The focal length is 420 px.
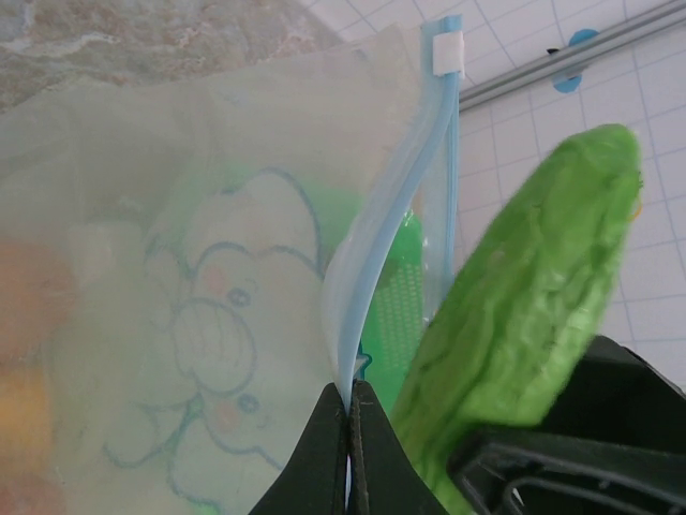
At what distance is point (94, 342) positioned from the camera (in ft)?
0.95

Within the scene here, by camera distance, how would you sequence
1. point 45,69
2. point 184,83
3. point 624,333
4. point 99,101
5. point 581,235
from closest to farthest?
point 581,235 < point 45,69 < point 99,101 < point 184,83 < point 624,333

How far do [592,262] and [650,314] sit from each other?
0.71 m

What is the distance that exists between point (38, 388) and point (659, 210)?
2.712ft

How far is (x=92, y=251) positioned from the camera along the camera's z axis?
0.31 meters

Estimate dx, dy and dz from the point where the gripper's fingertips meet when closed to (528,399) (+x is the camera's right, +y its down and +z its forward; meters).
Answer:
(0.044, 0.001, 0.005)

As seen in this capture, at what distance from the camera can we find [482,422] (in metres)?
0.10

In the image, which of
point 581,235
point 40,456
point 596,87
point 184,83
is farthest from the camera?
point 596,87

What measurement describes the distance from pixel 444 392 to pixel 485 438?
0.01m

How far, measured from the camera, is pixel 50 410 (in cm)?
26.4

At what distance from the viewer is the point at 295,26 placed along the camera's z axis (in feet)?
1.88

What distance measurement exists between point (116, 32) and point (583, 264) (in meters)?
0.42

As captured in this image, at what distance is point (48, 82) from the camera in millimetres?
311

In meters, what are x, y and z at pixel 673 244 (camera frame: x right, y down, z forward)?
(0.520, -0.024, 0.650)

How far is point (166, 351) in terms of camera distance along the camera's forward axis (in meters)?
0.30

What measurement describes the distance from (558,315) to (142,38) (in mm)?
425

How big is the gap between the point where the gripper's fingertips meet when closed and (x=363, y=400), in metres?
0.02

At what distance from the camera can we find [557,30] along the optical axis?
71.5 cm

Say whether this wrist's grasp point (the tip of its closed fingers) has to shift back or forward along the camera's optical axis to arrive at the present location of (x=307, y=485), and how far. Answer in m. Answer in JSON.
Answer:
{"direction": "back", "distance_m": 0.039}

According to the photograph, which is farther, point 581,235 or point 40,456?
point 40,456

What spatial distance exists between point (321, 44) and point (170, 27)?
10.50 inches

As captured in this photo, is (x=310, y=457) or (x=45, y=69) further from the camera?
(x=45, y=69)

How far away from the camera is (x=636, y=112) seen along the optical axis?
27.76 inches

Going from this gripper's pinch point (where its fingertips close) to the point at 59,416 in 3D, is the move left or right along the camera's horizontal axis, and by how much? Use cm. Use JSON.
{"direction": "left", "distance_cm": 18.2}

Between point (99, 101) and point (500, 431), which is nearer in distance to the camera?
point (500, 431)

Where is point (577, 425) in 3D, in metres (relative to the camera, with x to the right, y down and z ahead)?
(0.084, 0.059, 0.148)

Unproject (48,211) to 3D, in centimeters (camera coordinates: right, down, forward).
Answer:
(-21.1, -3.4, 29.9)
